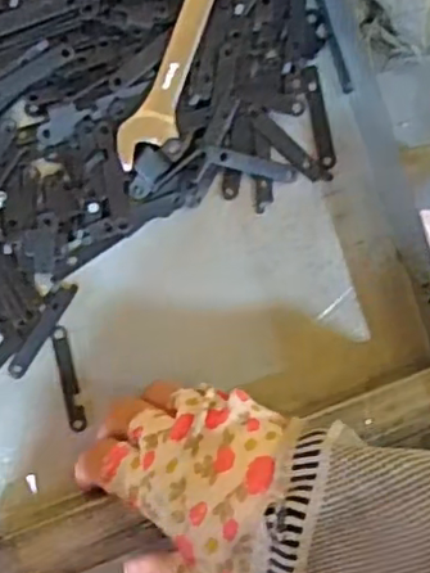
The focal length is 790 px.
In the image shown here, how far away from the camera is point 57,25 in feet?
1.244

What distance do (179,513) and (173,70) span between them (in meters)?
0.209

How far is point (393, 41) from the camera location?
125.2 centimetres

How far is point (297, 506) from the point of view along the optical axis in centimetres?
29.2

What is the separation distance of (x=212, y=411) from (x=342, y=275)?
0.384ft

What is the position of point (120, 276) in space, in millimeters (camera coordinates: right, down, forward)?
(-47, -4, 391)

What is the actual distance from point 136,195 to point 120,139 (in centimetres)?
2.7

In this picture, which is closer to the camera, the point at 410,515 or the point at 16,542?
the point at 410,515

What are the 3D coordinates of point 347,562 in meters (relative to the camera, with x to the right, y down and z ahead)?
(0.050, 0.104, 0.290)

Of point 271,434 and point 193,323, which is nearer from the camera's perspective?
point 271,434

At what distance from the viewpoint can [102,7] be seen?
1.251 ft

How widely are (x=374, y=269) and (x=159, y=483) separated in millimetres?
169

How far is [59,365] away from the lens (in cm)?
38.1

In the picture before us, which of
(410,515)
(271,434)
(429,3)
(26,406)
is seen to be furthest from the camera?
(429,3)

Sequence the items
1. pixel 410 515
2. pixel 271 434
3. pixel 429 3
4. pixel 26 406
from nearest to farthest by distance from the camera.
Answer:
pixel 410 515, pixel 271 434, pixel 26 406, pixel 429 3

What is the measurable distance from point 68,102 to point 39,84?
18mm

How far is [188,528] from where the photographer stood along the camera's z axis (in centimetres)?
30.7

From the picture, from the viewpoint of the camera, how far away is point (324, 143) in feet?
1.355

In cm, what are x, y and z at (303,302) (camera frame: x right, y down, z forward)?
(4.4, 0.9, 40.5)

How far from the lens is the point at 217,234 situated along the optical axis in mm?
402

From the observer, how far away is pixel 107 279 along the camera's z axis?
1.277ft

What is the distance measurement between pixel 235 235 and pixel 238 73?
0.250 ft

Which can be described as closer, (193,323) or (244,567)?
(244,567)
